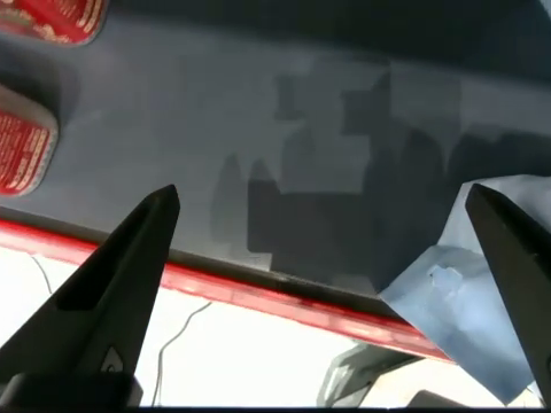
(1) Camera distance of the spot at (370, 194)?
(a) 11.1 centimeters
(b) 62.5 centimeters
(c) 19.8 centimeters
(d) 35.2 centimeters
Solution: (c)
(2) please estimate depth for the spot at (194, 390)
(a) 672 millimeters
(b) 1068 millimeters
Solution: (b)
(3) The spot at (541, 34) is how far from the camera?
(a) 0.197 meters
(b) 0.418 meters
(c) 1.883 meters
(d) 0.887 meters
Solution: (a)
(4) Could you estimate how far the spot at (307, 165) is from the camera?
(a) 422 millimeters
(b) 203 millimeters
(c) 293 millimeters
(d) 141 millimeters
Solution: (b)
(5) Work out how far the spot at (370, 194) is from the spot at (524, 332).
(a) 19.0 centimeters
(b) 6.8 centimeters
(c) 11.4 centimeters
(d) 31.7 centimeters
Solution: (c)
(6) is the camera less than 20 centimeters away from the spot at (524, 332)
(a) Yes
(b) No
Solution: (a)
